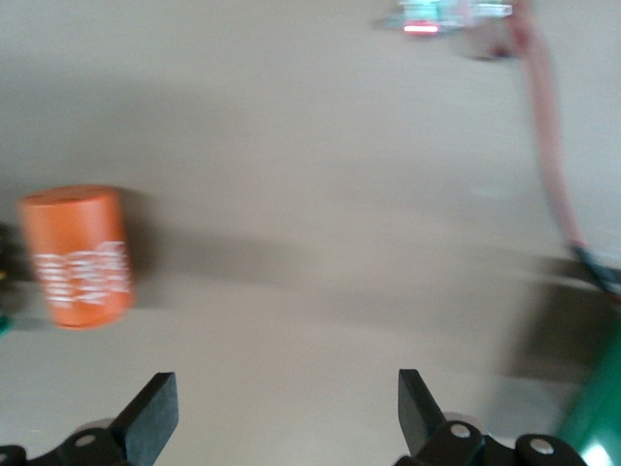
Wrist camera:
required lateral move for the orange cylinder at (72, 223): Left.
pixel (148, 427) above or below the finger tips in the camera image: Below.
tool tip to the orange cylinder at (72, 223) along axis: 4.9 centimetres.
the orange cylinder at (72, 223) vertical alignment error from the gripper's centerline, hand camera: Up by 6.6 centimetres.
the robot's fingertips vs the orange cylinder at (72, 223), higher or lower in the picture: Lower.
